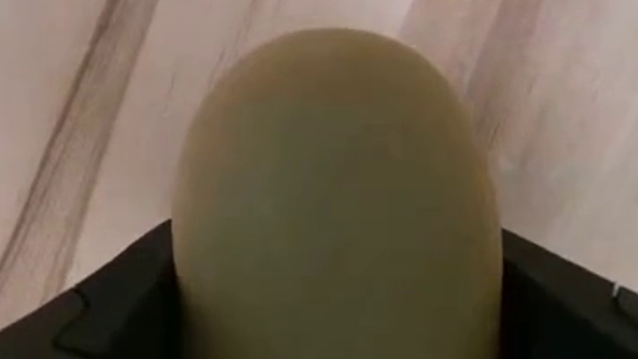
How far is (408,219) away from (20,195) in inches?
3.05

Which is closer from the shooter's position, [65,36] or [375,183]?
[375,183]

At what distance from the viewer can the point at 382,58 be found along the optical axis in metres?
0.08

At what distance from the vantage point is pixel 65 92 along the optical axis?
0.345ft

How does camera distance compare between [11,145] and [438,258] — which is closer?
[438,258]

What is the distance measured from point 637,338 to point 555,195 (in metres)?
0.06

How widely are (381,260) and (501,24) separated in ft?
0.19

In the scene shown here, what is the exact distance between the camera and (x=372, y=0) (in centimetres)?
10.5

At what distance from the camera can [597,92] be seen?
4.45 inches

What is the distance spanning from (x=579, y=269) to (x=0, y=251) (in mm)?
104

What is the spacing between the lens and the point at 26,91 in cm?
10.5

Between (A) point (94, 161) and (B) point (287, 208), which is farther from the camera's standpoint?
(A) point (94, 161)

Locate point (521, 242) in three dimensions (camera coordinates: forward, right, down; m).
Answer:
(0.093, 0.031, 0.010)

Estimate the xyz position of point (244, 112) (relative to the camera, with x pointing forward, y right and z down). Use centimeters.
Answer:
(7.8, -1.0, -0.9)

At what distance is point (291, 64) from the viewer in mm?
80

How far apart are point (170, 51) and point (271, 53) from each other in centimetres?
3.0

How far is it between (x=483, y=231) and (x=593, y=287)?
1.5cm

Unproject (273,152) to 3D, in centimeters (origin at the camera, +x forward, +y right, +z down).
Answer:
(7.5, -0.6, -0.4)

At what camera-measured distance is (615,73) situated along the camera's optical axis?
0.368 feet

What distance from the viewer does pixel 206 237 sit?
7.7cm

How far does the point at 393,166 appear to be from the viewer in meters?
0.08
